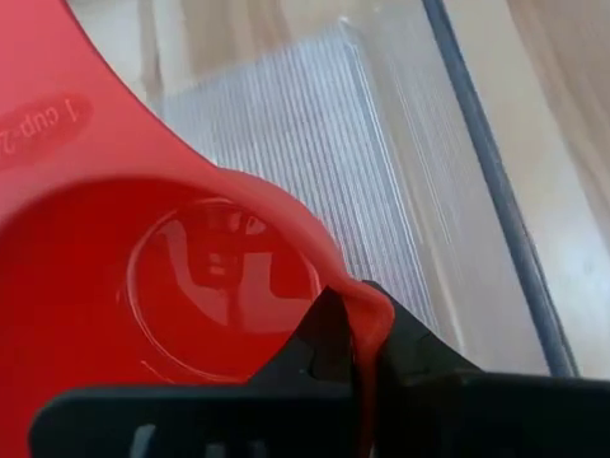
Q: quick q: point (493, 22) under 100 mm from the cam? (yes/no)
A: no
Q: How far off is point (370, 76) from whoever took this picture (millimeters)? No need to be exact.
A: 195
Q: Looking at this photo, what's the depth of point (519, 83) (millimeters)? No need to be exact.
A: 172
